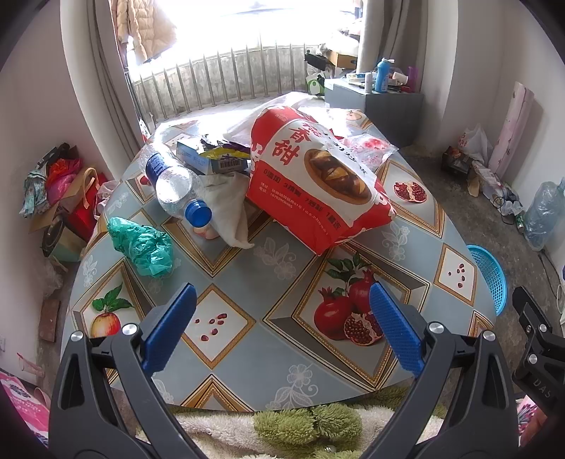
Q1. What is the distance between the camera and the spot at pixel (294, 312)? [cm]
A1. Approximately 19.9 cm.

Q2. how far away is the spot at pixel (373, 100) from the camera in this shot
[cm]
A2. About 89.7 cm.

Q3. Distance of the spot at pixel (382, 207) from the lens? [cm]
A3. Its depth is about 18.2 cm.

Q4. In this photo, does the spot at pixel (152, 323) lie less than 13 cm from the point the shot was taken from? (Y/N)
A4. Y

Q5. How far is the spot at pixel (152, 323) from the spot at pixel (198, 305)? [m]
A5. Straight line: 0.151 m.

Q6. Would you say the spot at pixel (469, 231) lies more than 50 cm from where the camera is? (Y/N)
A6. Y

